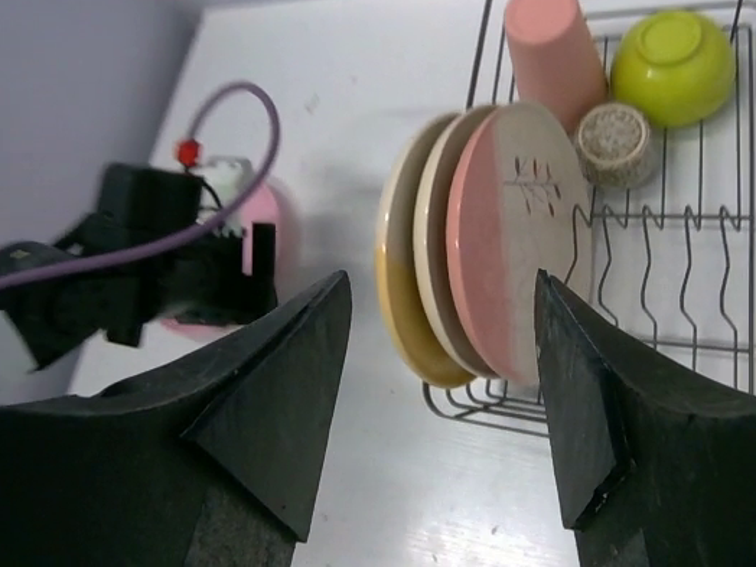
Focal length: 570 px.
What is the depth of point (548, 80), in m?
0.49
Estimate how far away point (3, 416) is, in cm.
4.2
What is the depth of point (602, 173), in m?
0.49
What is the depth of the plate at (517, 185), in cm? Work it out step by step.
Real span ≈ 20.1 cm
Edges: (509, 106), (528, 383)
Span in the image = √((528 - 509)² + (383 - 106)²) = 278 px
Depth = focal length · real span / span in the image = 570 · 20.1 / 278 = 41.2 cm
